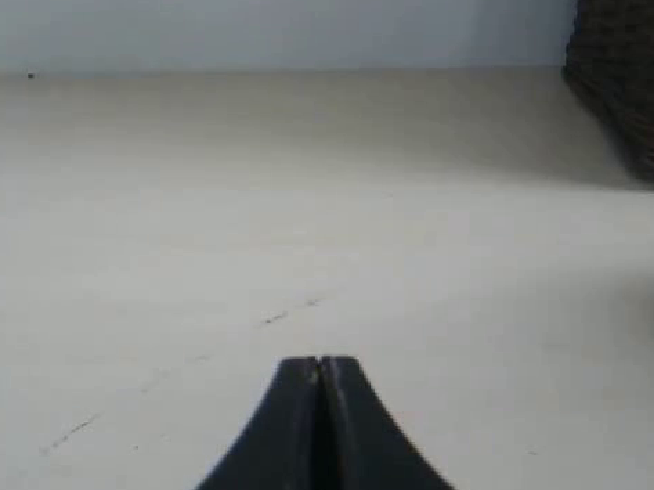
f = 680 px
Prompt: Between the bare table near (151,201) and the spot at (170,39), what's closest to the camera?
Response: the bare table near (151,201)

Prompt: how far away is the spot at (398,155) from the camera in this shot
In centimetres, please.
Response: around 53.0 centimetres

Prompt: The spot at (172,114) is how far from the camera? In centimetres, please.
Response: around 58.2 centimetres

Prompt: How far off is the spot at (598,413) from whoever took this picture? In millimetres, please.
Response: around 332 millimetres

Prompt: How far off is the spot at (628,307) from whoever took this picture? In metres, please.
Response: around 0.392 metres

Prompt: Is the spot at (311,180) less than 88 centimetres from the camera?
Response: yes

